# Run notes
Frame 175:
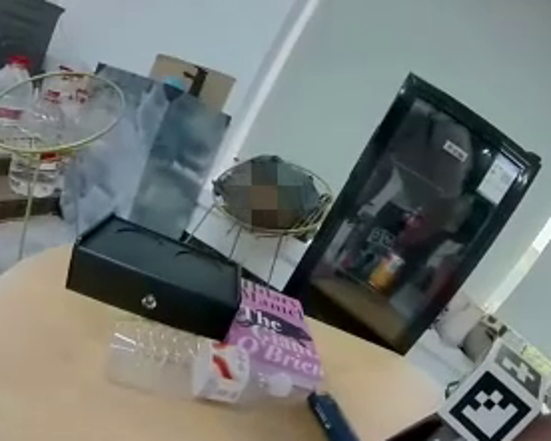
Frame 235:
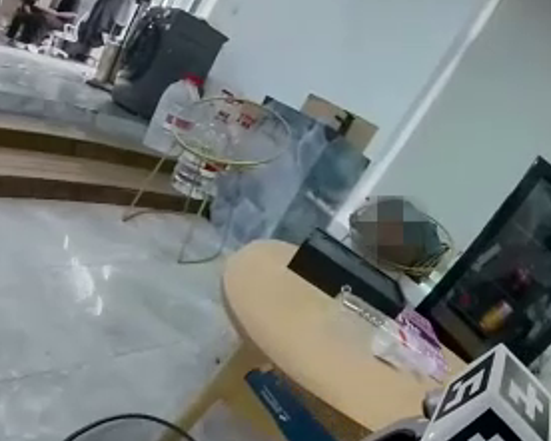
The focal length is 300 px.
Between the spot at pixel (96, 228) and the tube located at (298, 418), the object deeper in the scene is the spot at pixel (96, 228).
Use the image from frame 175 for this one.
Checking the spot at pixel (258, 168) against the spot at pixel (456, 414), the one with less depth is the spot at pixel (456, 414).
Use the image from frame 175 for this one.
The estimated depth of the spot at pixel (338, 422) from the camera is 1 ft.
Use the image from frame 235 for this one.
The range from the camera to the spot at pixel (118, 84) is 8 ft.
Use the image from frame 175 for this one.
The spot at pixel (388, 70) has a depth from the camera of 5 ft.
